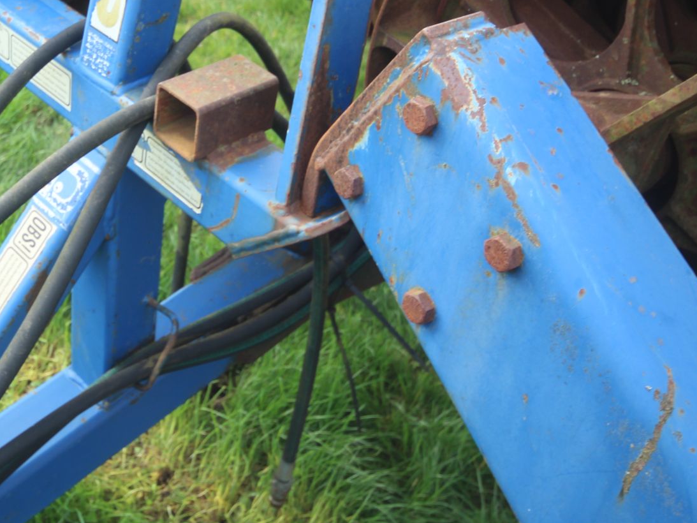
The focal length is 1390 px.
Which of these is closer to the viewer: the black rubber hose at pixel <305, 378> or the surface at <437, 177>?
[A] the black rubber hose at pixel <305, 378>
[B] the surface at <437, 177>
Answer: [B]
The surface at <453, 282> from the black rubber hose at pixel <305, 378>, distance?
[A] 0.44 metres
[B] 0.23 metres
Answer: [A]
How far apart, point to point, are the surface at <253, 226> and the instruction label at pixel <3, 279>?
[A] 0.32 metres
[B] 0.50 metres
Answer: [A]
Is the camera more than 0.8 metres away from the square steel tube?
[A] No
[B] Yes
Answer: [B]
